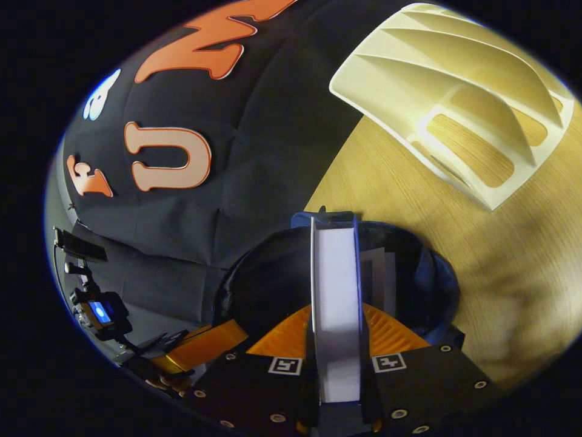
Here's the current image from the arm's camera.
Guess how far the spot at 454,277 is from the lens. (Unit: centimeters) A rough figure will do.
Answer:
15 cm
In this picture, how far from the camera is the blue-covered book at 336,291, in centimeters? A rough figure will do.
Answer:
12 cm
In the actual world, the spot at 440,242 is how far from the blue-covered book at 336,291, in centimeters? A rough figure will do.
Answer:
17 cm
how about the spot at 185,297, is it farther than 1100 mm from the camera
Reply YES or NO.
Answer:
NO
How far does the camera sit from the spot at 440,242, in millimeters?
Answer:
194 mm
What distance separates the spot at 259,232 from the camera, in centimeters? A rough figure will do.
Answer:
79 cm
